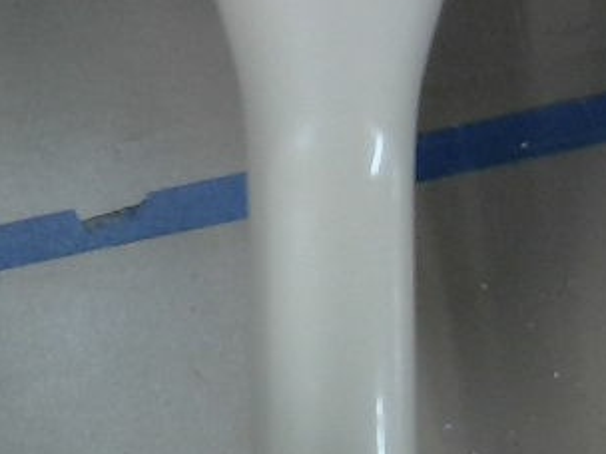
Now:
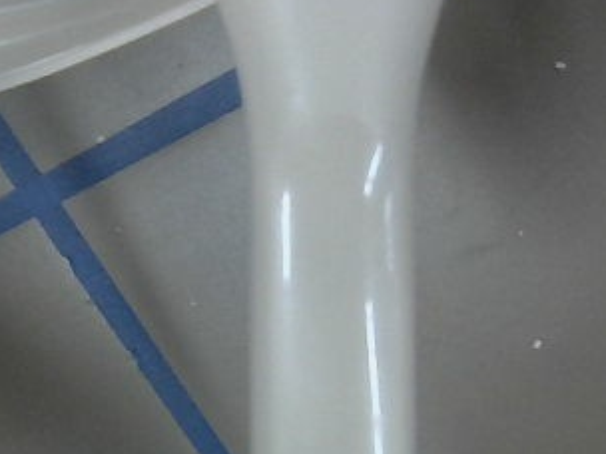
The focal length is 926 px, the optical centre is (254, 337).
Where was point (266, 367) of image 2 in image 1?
moved
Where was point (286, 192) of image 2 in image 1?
moved
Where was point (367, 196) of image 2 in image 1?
moved
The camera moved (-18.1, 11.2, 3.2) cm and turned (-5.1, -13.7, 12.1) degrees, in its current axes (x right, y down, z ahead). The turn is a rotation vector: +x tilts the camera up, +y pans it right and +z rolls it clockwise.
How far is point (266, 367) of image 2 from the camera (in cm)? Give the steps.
Match in image 1: it moved, so can't triangulate
Depth by eye: about 12.5 cm
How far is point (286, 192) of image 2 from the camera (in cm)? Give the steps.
Match in image 1: it moved, so can't triangulate
Depth by eye: about 12.0 cm
